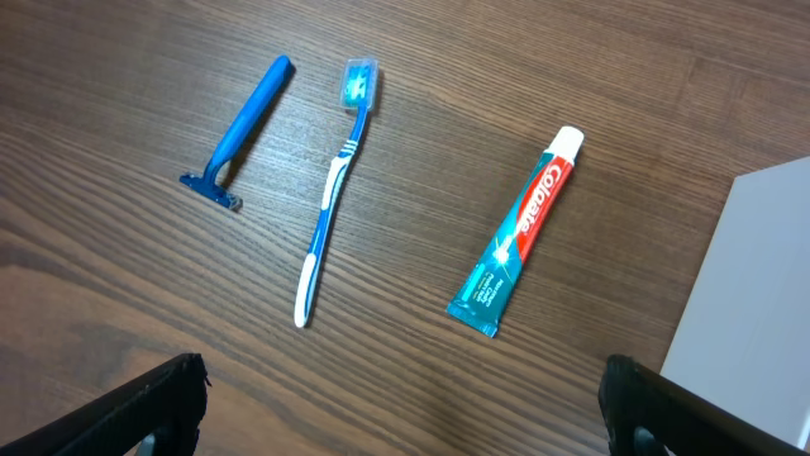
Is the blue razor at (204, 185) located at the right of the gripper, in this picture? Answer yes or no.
No.
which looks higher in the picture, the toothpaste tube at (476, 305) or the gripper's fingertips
The toothpaste tube at (476, 305).
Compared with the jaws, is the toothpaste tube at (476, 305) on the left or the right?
right
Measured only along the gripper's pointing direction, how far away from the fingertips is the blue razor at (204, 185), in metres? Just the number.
0.191
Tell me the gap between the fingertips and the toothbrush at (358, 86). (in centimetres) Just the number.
22.7
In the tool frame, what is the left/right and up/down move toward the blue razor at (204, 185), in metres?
0.136 to the left / 0.023 down
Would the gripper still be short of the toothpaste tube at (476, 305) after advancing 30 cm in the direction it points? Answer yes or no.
No.
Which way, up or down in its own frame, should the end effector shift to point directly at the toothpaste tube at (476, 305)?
down
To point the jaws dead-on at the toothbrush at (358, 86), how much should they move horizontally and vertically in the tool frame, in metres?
0.031 to the left / 0.036 up
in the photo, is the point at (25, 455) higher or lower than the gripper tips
Lower.
